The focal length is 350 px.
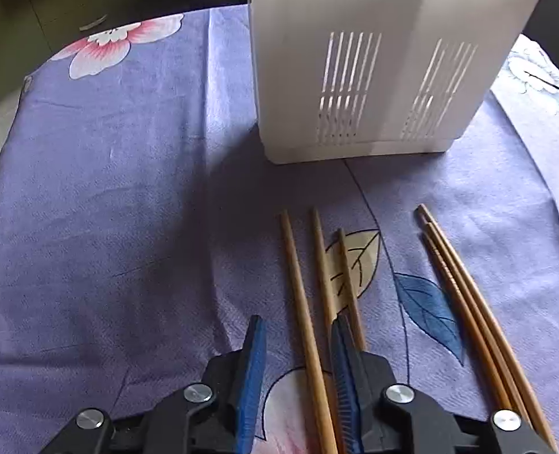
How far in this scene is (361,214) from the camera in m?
0.204

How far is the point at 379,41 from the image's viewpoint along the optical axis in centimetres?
14.0

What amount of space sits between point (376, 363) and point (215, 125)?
0.638ft

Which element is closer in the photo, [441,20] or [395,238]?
[441,20]

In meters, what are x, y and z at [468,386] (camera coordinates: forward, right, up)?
(0.155, 0.100, -0.085)

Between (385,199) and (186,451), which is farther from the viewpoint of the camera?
(385,199)

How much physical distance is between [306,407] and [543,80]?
1.343ft

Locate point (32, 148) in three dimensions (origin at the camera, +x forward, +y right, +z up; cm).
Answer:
(23.5, -20.5, 6.7)

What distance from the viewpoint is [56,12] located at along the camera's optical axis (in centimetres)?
112.2

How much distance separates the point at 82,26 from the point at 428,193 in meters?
1.757

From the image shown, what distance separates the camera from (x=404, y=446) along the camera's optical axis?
0.062m

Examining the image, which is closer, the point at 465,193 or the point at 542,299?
the point at 542,299

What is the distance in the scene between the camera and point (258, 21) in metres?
0.130

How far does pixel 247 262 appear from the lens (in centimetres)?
18.9

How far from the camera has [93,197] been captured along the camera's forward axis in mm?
210

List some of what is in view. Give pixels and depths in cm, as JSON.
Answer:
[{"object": "white slotted utensil holder", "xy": [392, 38], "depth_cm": 13.8}]

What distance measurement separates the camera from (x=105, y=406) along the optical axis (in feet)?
0.492

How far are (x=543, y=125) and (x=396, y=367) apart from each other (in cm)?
26.8
